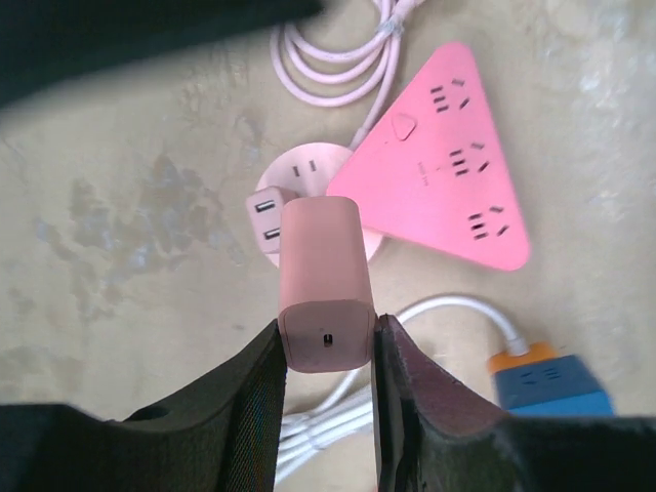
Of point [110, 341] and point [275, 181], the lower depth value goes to point [275, 181].
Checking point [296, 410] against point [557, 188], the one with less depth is point [557, 188].
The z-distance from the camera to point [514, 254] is 268 mm.
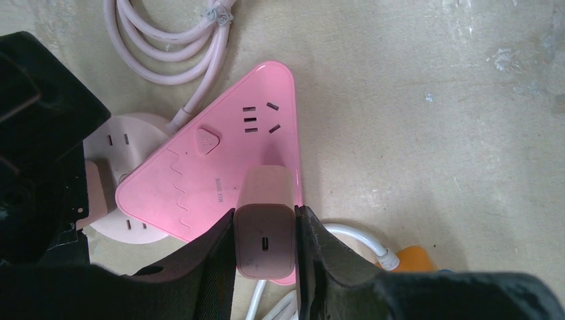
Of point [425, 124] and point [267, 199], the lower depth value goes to point [267, 199].
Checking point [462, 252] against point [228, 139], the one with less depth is point [228, 139].
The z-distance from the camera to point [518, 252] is 201 mm.
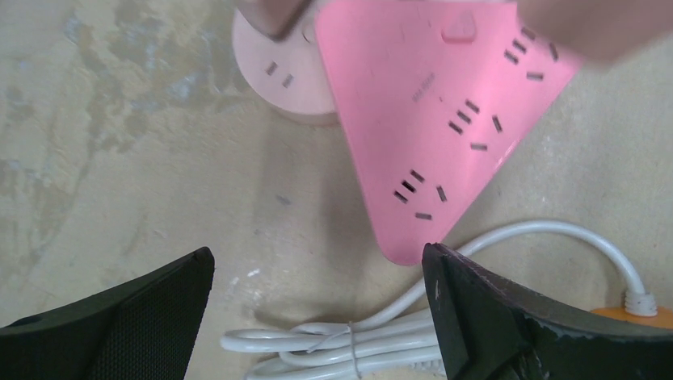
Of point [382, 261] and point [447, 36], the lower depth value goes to point [447, 36].
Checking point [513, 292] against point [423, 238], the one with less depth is point [513, 292].
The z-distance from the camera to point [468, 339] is 111 mm.
